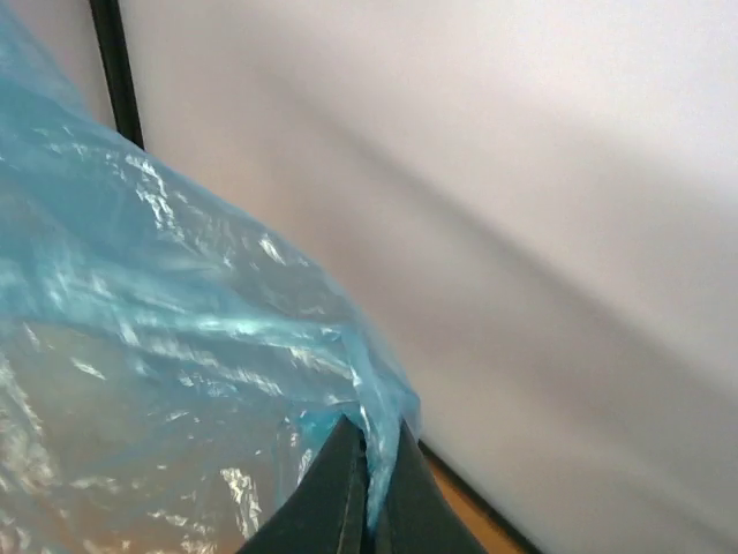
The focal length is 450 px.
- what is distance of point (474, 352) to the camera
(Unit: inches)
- Close to 17.3 in.
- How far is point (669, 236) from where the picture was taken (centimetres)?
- Roughly 27.7 cm from the viewpoint.
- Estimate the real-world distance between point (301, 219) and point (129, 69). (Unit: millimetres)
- About 401 mm.
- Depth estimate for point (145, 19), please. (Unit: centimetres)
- 58.9 cm or so.
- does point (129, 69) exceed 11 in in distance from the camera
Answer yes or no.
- Yes.
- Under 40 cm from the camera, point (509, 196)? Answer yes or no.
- Yes.
